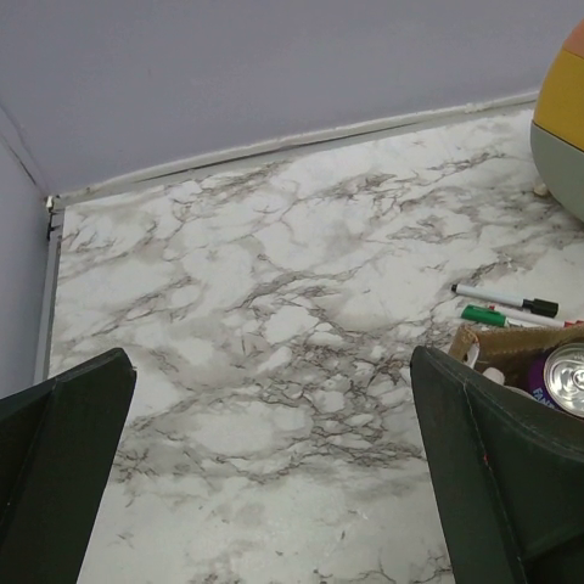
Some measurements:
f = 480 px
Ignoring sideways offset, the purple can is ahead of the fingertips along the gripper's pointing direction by 8.3 cm.
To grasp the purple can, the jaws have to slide right.
